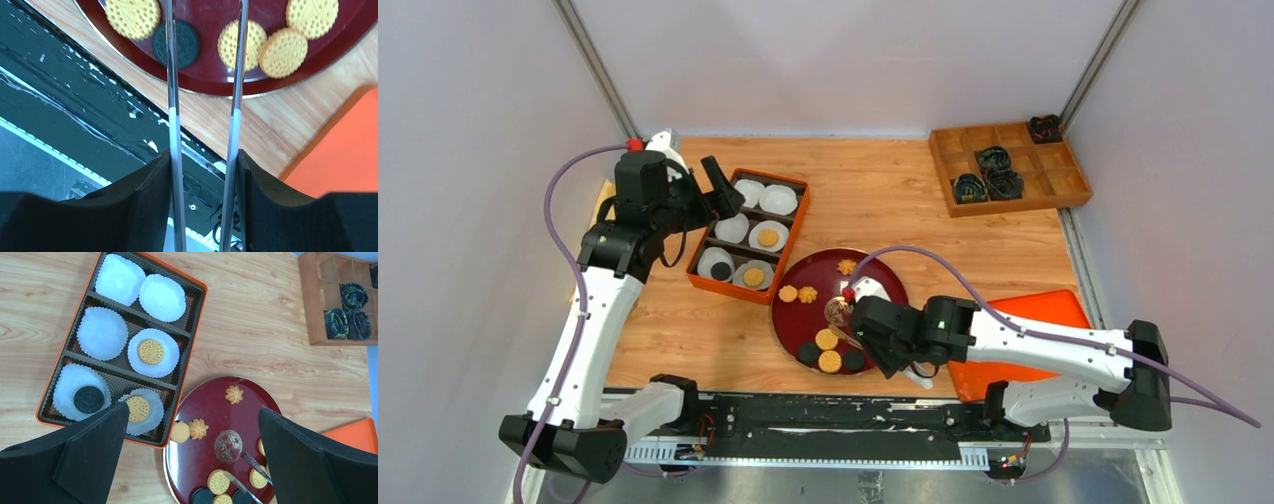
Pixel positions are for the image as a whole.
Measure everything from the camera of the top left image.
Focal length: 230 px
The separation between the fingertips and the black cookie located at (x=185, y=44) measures 11.7 cm.
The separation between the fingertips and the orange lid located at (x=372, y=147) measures 25.0 cm.
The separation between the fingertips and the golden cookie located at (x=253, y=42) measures 12.5 cm.
